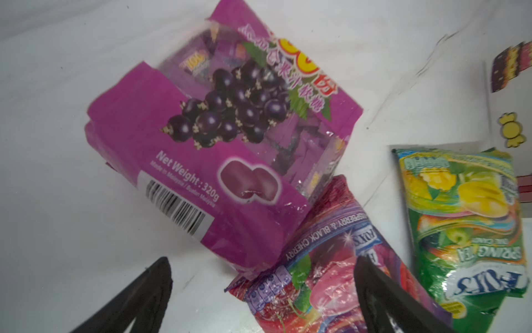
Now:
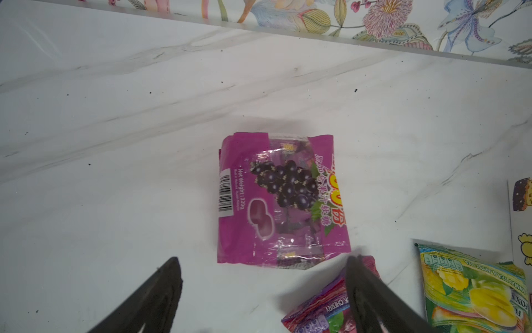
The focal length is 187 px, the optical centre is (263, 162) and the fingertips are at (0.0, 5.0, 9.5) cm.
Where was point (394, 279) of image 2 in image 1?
[371, 197]
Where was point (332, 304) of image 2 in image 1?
[294, 247]
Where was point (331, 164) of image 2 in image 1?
[266, 30]
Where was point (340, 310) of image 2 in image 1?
[306, 253]
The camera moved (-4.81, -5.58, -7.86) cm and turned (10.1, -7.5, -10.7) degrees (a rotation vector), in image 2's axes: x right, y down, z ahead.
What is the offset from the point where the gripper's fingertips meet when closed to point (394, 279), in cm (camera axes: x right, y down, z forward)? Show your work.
Match in image 1: (371, 197)
Lens distortion: small, but non-square pixels can throw off triangulation
Estimated depth ~ 24.5 cm
Right of the camera ~ 17.2 cm
Down from the camera ~ 14.4 cm
From the fingertips = (right, down, depth) - fingertips = (17.2, 14.4, 24.5) - (0.0, 5.0, 9.5) = (17.2, 9.4, 15.0) cm
Is that point where the fingertips would close? no
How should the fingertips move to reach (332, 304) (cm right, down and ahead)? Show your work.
Match in image 1: (294, 247)
Lens distortion: small
With the camera's turn undone = (294, 247) rotated by (-10.1, 7.5, 10.7) degrees = (302, 301)
Disparity in x = 302 - 332 = -30 px
Pixels from centre = 302 - 263 = 39 px
Depth = (focal length * move right - pixels from centre * move ahead) / disparity = (187 * (-4.81) - 39 * (-7.86)) / (-30) = (-899.47 - (-306.54)) / (-30) = -592.93 / (-30) = 19.8 cm
Right of the camera ~ 7.3 cm
Down from the camera ~ 14.1 cm
From the fingertips = (right, down, depth) - fingertips = (7.3, 14.1, 19.8) - (0.0, 5.0, 9.5) = (7.3, 9.1, 10.3) cm
Is that point where the fingertips would close? no
